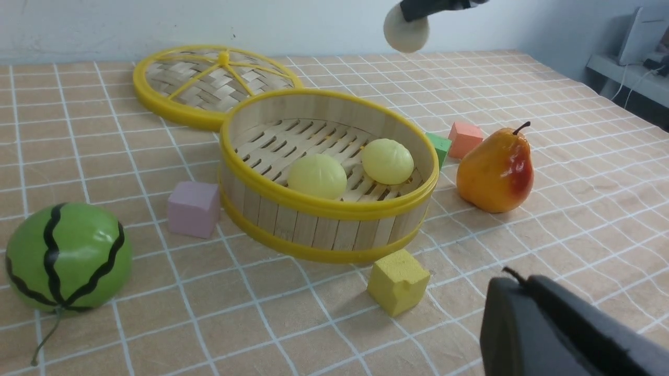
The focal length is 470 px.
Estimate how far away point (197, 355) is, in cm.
32.5
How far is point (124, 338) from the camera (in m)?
0.325
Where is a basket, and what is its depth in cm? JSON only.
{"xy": [286, 124], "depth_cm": 55.4}
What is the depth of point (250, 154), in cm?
48.2
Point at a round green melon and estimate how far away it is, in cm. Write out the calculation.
Pixel: (68, 255)
Endpoints: (68, 203), (68, 312)
Span in pixels = 312 - 203 = 109 px
True span: about 7.0 cm
Depth = focal length * true span / span in pixels = 470 * 7.0 / 109 = 30.2 cm
